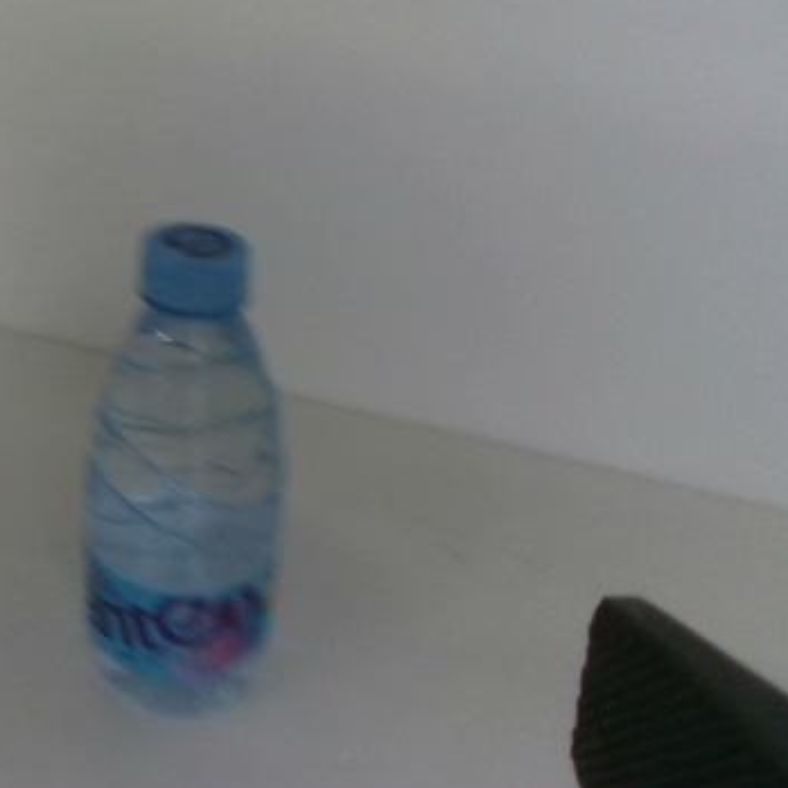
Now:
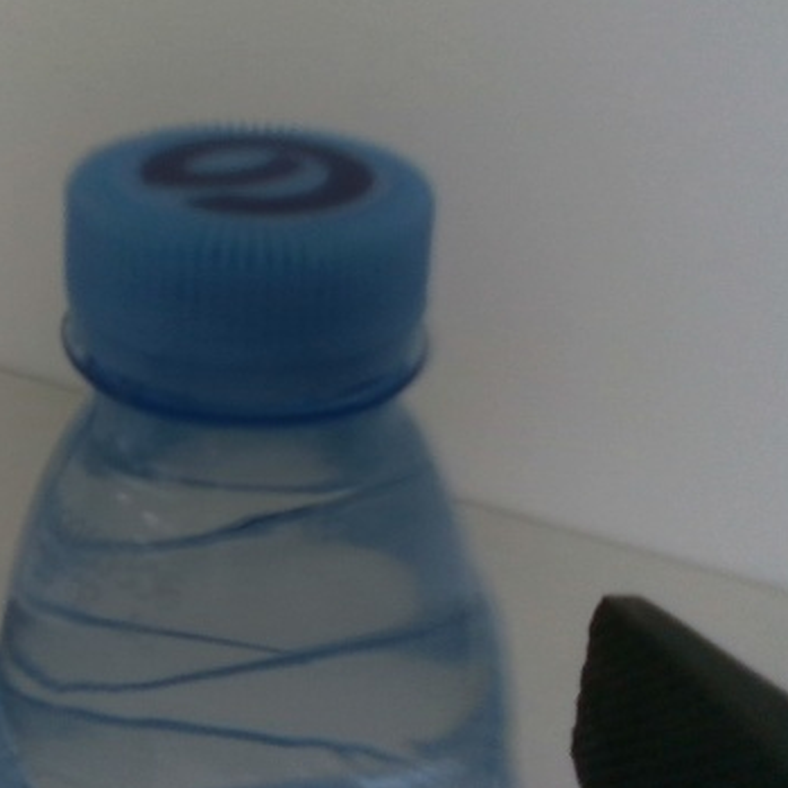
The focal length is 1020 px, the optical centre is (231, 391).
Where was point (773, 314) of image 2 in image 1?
[451, 286]
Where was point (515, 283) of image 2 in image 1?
[317, 268]
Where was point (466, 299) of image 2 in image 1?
[290, 277]
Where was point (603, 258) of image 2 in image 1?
[364, 255]
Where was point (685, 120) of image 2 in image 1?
[402, 183]
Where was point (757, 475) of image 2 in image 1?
[449, 375]
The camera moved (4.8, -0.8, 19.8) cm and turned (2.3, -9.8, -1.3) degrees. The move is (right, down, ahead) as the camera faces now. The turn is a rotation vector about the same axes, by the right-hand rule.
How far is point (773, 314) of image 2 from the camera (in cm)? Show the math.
Same point in image 1: (451, 286)
Lens distortion: small
Corrected for the turn = (451, 286) rotated by (-2.3, 9.8, 1.3) degrees = (643, 330)
Disparity in x = 643 − 773 = -130 px
Pixels from centre = 643 − 231 = 412 px
Depth = (focal length × move right − pixels from centre × move ahead) ÷ disparity = (1020 × 4.8 − 412 × 19.8) ÷ (-130) = (4896 − 8157.6) ÷ (-130) = -3261.6 ÷ (-130) = 25.1 cm
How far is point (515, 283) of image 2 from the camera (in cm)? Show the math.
Same point in image 1: (317, 268)
Lens distortion: small
Corrected for the turn = (317, 268) rotated by (-2.3, 9.8, 1.3) degrees = (499, 310)
Disparity in y = 310 − 283 = 27 px
Pixels from centre = 310 − 391 = -81 px
Depth = (focal length × move down − pixels from centre × move ahead) ÷ disparity = (1020 × (-0.8) − (-81) × 19.8) ÷ 27 = (-816 − (-1603.8)) ÷ 27 = 787.8 ÷ 27 = 29.2 cm
